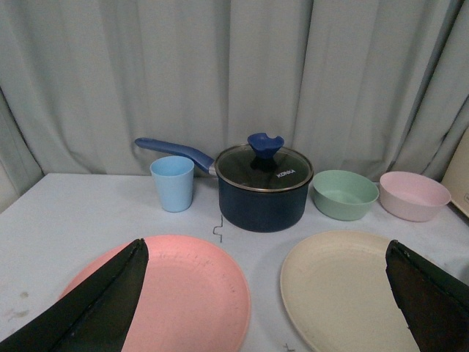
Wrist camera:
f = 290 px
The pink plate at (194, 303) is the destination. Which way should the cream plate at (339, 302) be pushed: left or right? Left
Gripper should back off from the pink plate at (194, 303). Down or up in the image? Up
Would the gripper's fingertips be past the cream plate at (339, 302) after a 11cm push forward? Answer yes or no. No
